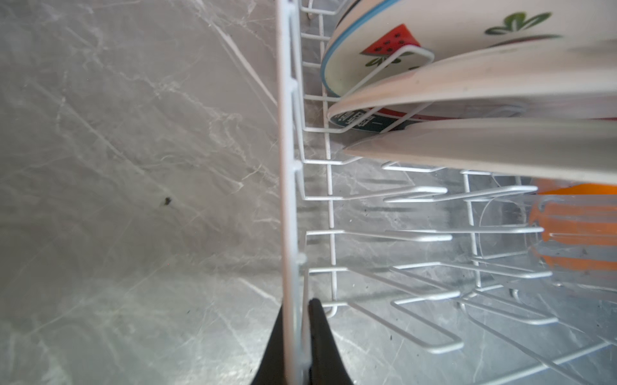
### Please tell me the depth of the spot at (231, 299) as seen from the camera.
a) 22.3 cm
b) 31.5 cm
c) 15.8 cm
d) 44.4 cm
c

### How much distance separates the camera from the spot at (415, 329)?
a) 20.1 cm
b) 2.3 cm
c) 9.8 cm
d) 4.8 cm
a

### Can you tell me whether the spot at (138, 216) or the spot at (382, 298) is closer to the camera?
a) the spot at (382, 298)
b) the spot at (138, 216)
b

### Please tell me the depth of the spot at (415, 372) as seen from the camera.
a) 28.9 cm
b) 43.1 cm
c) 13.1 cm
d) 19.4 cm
d

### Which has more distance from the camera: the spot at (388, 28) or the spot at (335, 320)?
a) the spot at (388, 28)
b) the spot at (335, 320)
b

